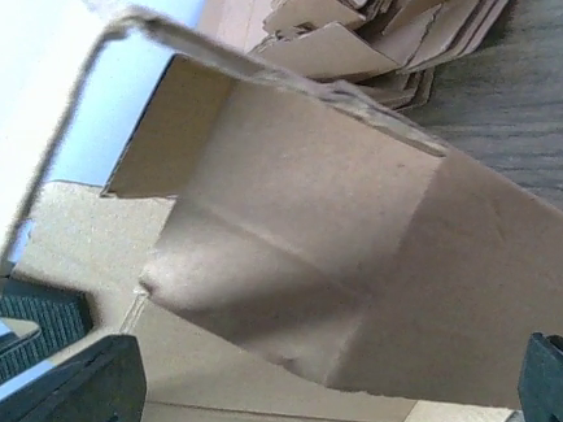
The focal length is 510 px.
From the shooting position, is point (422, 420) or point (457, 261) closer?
point (457, 261)

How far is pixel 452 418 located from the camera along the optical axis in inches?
10.34

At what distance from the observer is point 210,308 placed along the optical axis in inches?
4.29

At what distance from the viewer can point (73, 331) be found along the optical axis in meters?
0.184

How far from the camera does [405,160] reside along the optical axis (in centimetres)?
9.6

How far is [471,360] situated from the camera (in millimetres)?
123

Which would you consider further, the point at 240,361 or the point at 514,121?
the point at 514,121

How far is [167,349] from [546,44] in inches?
10.27

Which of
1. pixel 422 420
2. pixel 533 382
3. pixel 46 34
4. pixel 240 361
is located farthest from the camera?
pixel 46 34

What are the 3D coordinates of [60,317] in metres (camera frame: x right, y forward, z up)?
(-0.075, 0.181, -0.036)

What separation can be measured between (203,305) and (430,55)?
26.0cm

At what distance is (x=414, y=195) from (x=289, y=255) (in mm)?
28

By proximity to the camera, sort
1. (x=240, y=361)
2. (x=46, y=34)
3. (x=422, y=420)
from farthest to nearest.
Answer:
1. (x=46, y=34)
2. (x=422, y=420)
3. (x=240, y=361)

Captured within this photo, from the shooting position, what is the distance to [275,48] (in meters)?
0.366

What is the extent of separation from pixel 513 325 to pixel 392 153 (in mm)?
60

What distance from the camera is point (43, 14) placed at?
0.678m

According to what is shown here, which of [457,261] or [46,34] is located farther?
[46,34]

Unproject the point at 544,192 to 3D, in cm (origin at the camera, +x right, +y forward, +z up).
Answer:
(13.9, 25.7, 0.9)

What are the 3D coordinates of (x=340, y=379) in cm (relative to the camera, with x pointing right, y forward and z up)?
(1.3, 10.9, -3.6)

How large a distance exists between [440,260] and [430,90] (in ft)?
0.891

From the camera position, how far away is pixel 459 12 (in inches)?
12.27

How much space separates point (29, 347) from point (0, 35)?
609 millimetres

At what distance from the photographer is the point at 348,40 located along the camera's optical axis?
0.317 metres
